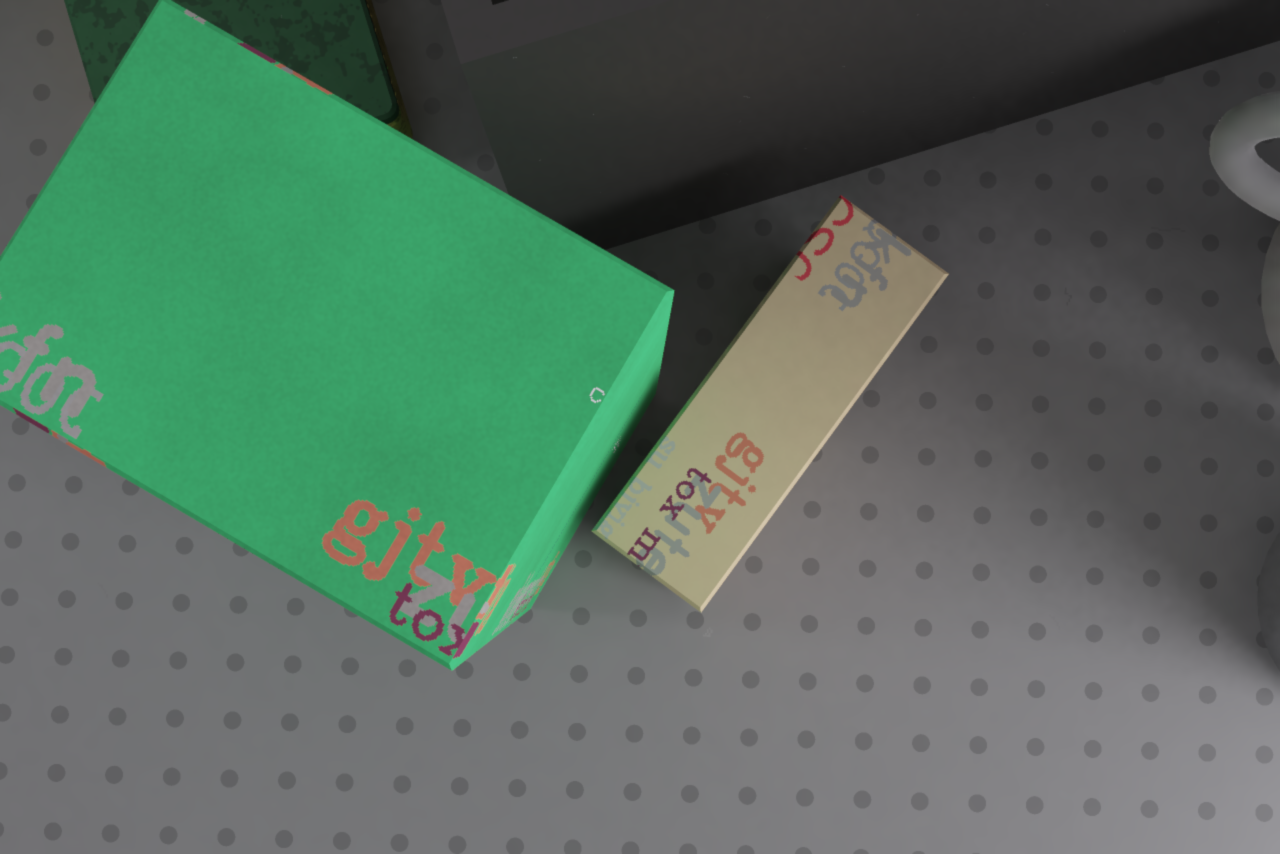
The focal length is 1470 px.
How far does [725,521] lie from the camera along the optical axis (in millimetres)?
308

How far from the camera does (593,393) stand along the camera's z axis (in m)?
0.213

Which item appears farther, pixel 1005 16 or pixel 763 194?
pixel 763 194

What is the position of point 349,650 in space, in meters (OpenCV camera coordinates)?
(-0.074, 0.057, 0.375)

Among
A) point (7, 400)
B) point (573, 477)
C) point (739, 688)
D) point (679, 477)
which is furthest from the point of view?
point (739, 688)

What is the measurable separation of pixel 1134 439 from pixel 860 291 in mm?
111

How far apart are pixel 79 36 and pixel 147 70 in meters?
0.159

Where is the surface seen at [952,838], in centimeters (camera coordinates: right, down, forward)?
(7.9, 10.5, 37.2)

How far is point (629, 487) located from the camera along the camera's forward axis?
308 millimetres

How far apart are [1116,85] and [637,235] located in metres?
0.129

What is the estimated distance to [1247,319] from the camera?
1.253ft

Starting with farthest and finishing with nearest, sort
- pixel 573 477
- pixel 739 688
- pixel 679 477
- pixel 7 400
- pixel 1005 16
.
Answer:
pixel 739 688 > pixel 679 477 > pixel 1005 16 > pixel 573 477 > pixel 7 400

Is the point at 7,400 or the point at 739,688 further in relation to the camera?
the point at 739,688

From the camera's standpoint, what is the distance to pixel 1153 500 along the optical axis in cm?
37.9

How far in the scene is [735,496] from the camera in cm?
30.8

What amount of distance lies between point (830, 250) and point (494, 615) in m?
0.120

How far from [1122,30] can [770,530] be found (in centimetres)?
14.6

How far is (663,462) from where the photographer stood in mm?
308

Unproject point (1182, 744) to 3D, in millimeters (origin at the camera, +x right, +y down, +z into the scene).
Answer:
(139, 81, 374)

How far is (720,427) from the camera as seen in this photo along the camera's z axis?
309 mm

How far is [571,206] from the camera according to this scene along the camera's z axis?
321 mm

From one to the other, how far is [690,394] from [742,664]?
0.232ft

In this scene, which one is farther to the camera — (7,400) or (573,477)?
(573,477)
